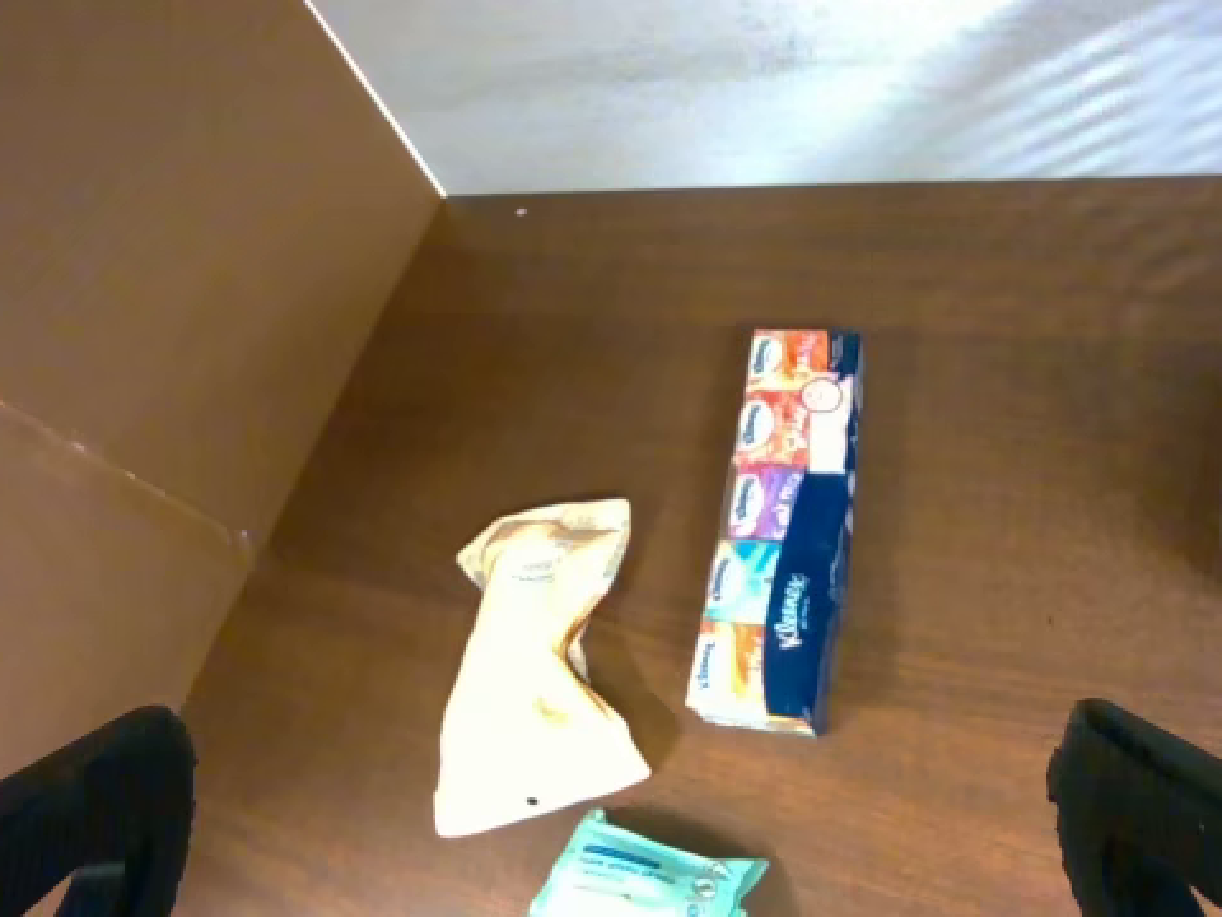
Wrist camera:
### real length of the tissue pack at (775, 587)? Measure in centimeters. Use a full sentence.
The real-world length of the tissue pack at (775, 587) comes to approximately 26.6 cm.

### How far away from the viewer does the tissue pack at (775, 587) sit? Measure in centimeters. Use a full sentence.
From the lens, the tissue pack at (775, 587) is about 49.2 cm away.

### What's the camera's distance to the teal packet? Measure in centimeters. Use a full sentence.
Along the camera's viewing axis, the teal packet is 45.8 cm out.

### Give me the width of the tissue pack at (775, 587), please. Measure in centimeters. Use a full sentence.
The width of the tissue pack at (775, 587) is 7.7 cm.

